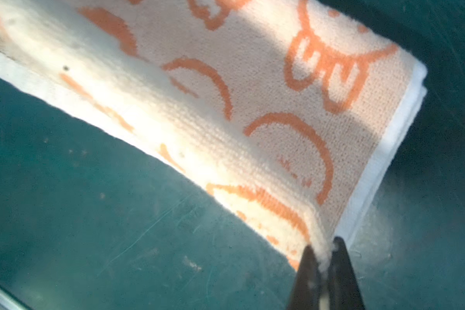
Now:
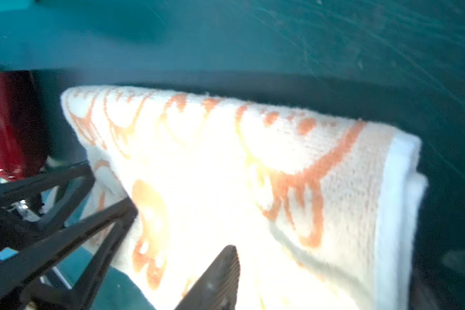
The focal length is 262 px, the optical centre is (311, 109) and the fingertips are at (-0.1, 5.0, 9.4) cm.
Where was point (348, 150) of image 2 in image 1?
[393, 53]
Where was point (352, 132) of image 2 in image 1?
[394, 45]
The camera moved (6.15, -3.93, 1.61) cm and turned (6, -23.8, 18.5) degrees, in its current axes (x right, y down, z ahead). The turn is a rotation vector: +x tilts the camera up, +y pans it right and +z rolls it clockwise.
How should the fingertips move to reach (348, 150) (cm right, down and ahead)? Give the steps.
Match in image 1: (393, 53)
Lens distortion: small
With the camera's turn undone = (393, 53) rotated by (-6, 23.8, -18.5) degrees = (508, 23)
Disparity in x = 508 − 348 = 160 px
Pixels from centre = 508 − 311 = 197 px
Depth = (focal length × move right − pixels from centre × move ahead) ÷ disparity = (262 × 6.15 − 197 × 1.61) ÷ 160 = (1611.3 − 317.17) ÷ 160 = 1294.13 ÷ 160 = 8.1 cm
Right of the camera = (x − centre x) × depth ÷ focal length = (348 − 311) × 8.1 ÷ 262 = 1.1 cm
Down from the camera = (y − centre y) × depth ÷ focal length = (150 − 109) × 8.1 ÷ 262 = 1.3 cm
From the fingertips = (right, down, depth) − fingertips = (1.1, 1.3, 8.1) − (-0.1, 5.0, 9.4) = (1.2, -3.7, -1.3) cm
Between the fingers? no
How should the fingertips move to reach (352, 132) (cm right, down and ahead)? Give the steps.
Match in image 1: (394, 45)
Lens distortion: small
With the camera's turn undone = (394, 45) rotated by (-6, 23.8, -18.5) degrees = (505, 14)
Disparity in x = 505 − 352 = 153 px
Pixels from centre = 505 − 311 = 194 px
Depth = (focal length × move right − pixels from centre × move ahead) ÷ disparity = (262 × 6.15 − 194 × 1.61) ÷ 153 = (1611.3 − 312.34) ÷ 153 = 1298.96 ÷ 153 = 8.5 cm
Right of the camera = (x − centre x) × depth ÷ focal length = (352 − 311) × 8.5 ÷ 262 = 1.3 cm
Down from the camera = (y − centre y) × depth ÷ focal length = (132 − 109) × 8.5 ÷ 262 = 0.7 cm
From the fingertips = (right, down, depth) − fingertips = (1.3, 0.7, 8.5) − (-0.1, 5.0, 9.4) = (1.4, -4.3, -0.9) cm
Between the fingers? no
